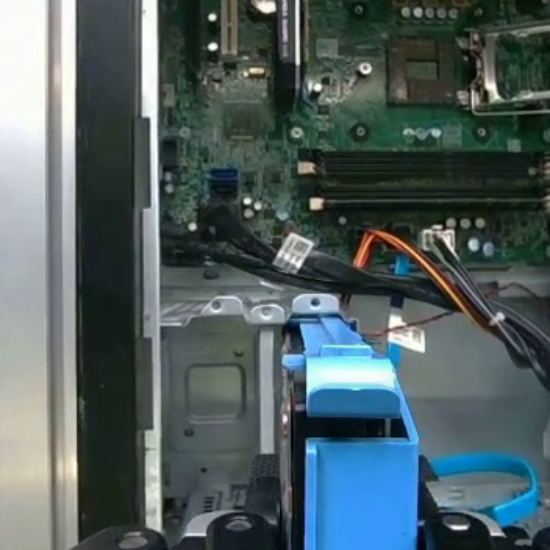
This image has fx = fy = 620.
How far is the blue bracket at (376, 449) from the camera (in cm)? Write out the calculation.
Actual size: about 2.0 cm
Edge pixels: (306, 456), (418, 446)
Apparent size = sqrt((418 - 306)^2 + (456 - 446)^2) = 112 px
Depth = focal length * actual size / apparent size = 620 * 2.0 / 112 = 11.1 cm
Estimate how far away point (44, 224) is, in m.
0.378
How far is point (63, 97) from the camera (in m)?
0.383
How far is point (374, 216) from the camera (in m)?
0.364
